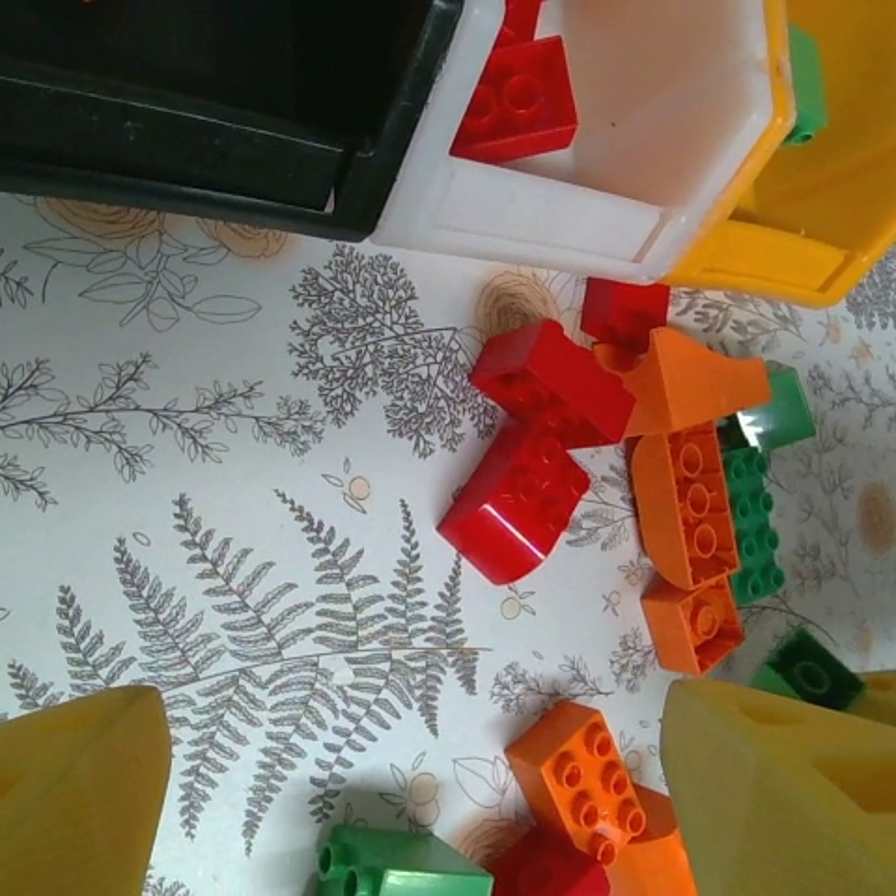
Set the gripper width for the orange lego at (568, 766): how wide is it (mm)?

Around 35 mm, I'd say.

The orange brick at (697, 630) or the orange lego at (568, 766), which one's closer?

The nearer one is the orange lego.

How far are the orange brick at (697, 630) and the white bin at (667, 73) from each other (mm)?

It's about 206 mm.

